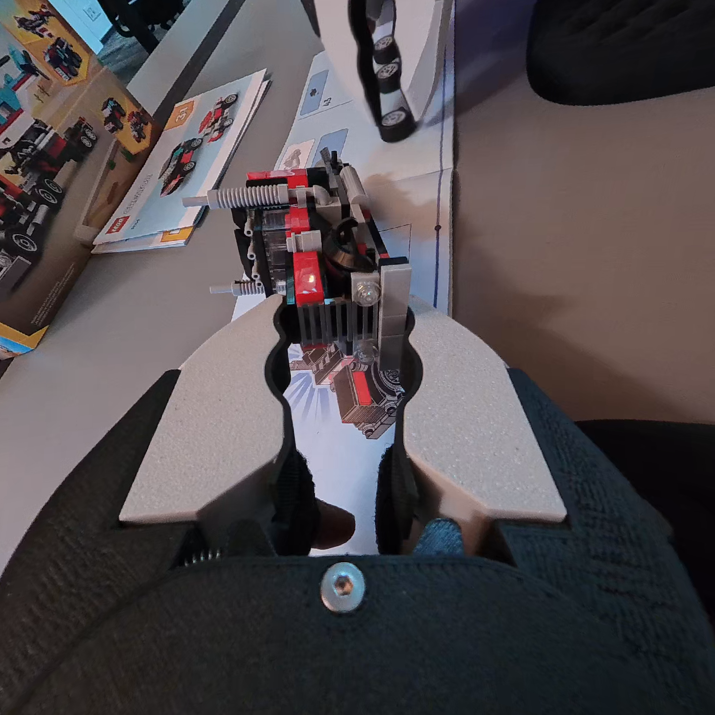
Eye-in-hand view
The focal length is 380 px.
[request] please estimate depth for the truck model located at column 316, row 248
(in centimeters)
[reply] Around 12.3 centimeters.
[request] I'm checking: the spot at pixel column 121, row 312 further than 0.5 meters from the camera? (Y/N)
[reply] N
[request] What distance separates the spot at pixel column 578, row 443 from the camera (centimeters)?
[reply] Estimated at 7.6 centimeters.
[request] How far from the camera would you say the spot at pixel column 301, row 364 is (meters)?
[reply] Maybe 0.184 meters.
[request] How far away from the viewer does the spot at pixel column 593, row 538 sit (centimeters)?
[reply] Roughly 6.2 centimeters.
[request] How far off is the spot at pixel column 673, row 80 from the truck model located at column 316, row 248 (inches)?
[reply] Close to 7.1 inches.
